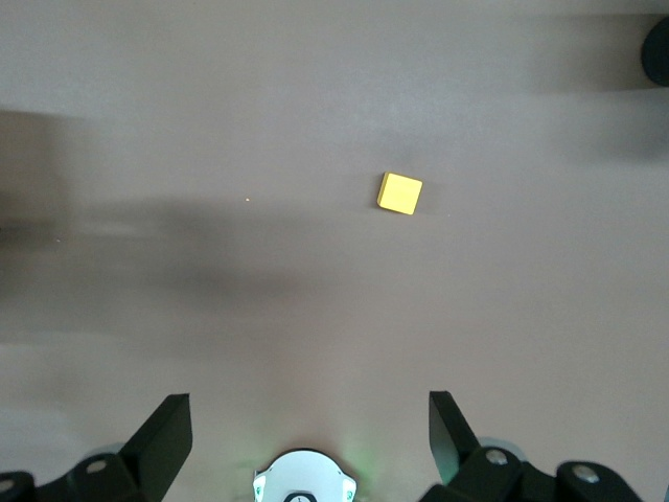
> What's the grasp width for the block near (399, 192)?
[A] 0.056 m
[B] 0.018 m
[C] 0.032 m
A
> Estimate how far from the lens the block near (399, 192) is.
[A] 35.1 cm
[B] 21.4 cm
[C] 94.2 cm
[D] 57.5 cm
D
